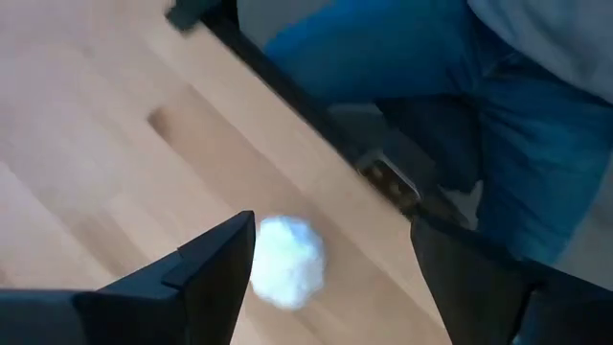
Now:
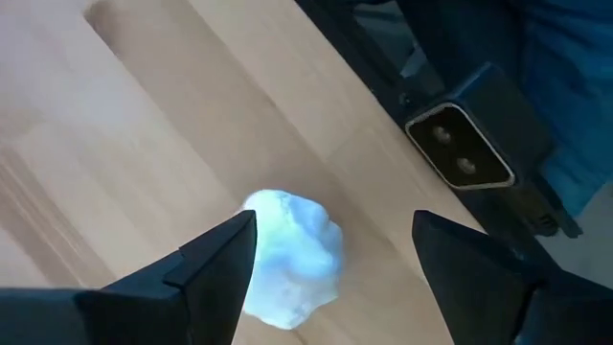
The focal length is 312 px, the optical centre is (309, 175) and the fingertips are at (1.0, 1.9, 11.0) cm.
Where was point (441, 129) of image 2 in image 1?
[376, 170]
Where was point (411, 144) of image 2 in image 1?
[365, 180]
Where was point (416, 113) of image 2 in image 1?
[362, 160]
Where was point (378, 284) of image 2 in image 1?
[354, 277]
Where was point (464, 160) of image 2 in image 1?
[395, 186]
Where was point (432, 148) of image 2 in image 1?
[375, 181]
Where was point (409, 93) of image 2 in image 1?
[359, 146]
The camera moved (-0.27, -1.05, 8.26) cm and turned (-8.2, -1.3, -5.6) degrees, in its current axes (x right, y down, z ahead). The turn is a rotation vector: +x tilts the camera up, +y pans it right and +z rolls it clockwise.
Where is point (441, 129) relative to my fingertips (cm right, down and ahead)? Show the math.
Match in image 1: (376, 170)
Lens distortion: small
With the camera's turn undone = (376, 170) rotated by (8.2, 1.3, 5.6) degrees = (387, 132)
Shift in x = 387 - 441 = -54 px
Pixels from centre = 387 - 309 = 78 px
Depth = (focal length * move right - pixels from centre * move ahead) / shift = (312 * (-0.27) - 78 * 8.26) / (-54) = (-84.24 - 644.28) / (-54) = -728.52 / (-54) = 13.5 cm
Right of the camera = (x - centre x) * depth / focal length = (441 - 309) * 13.5 / 312 = 5.7 cm
Down from the camera = (y - centre y) * depth / focal length = (129 - 175) * 13.5 / 312 = -2.0 cm
From the fingertips = (right, down, depth) - fingertips = (5.7, -2.0, 13.5) - (1.0, 1.9, 11.0) = (4.7, -3.9, 2.5) cm
Would closing now pinch that exact spot? no
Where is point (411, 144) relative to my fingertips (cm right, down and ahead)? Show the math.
Match in image 1: (365, 180)
Lens distortion: small
With the camera's turn undone = (365, 180) rotated by (8.2, 1.3, 5.6) degrees = (374, 141)
Shift in x = 374 - 411 = -37 px
Pixels from centre = 374 - 309 = 65 px
Depth = (focal length * move right - pixels from centre * move ahead) / shift = (312 * (-0.27) - 65 * 8.26) / (-37) = (-84.24 - 536.9) / (-37) = -621.14 / (-37) = 16.8 cm
Right of the camera = (x - centre x) * depth / focal length = (411 - 309) * 16.8 / 312 = 5.5 cm
Down from the camera = (y - centre y) * depth / focal length = (144 - 175) * 16.8 / 312 = -1.7 cm
From the fingertips = (right, down, depth) - fingertips = (5.5, -1.7, 16.8) - (1.0, 1.9, 11.0) = (4.5, -3.6, 5.8) cm
Would closing now pinch that exact spot? no
